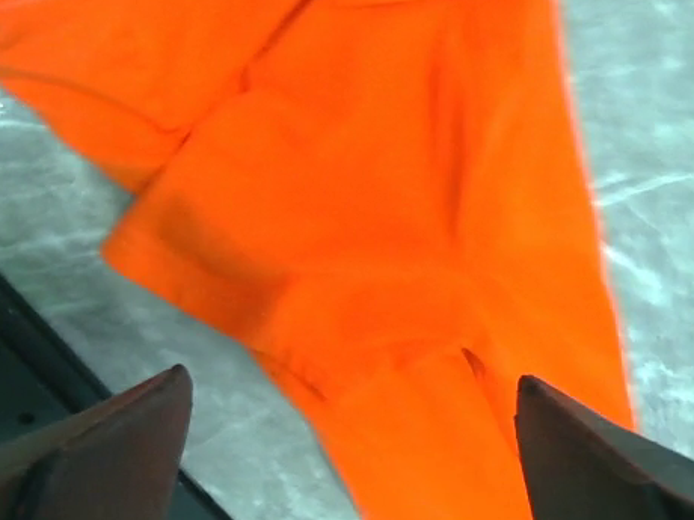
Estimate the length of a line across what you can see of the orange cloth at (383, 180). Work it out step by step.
True span ≈ 21.2 cm
Edges: (191, 315), (560, 57)
Apparent span = √((560 − 191)² + (315 − 57)²) = 450 px
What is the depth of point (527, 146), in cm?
29.4
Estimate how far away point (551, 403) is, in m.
0.121
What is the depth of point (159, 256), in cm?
24.4
